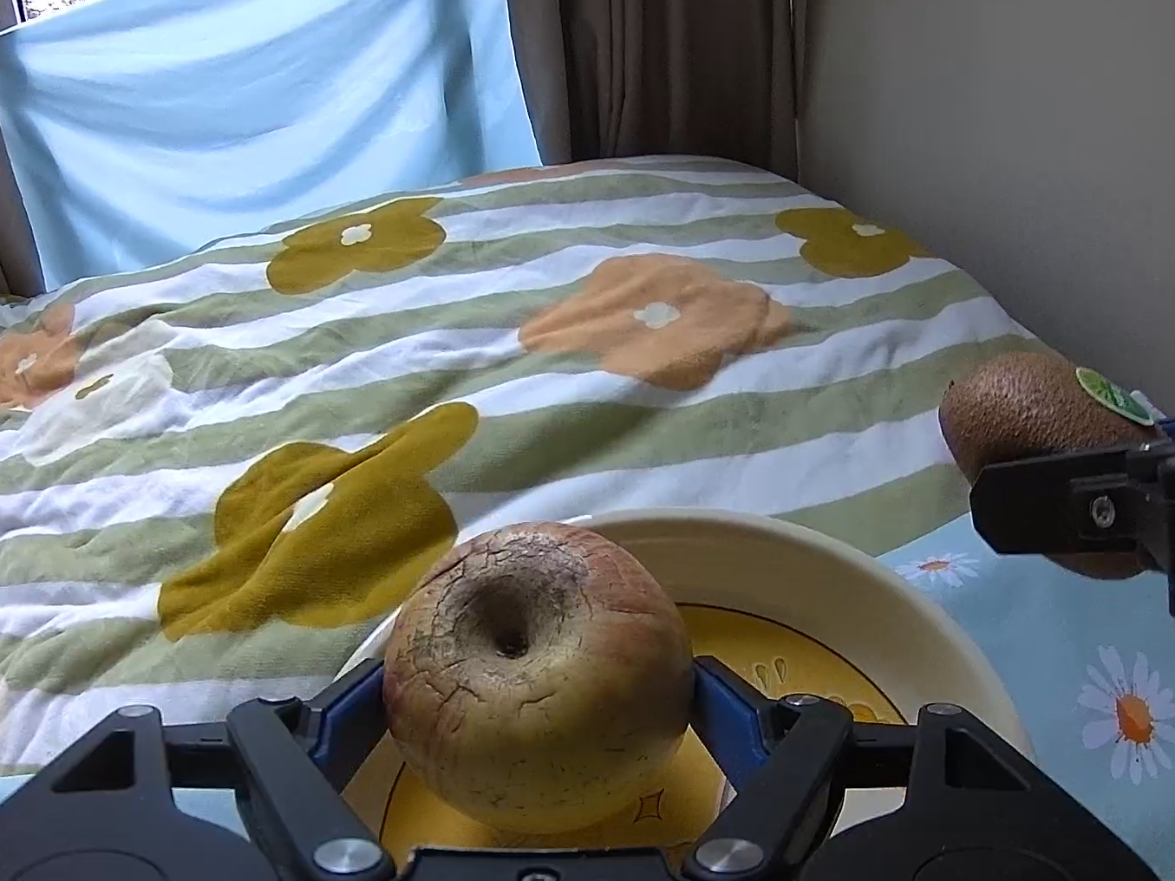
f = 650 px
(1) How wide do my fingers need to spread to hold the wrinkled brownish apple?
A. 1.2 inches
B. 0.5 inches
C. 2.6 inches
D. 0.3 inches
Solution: C.
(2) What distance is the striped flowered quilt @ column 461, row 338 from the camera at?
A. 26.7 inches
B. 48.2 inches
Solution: A.
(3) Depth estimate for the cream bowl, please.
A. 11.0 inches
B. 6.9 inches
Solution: B.
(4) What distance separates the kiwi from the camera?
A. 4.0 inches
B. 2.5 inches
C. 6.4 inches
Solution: A.
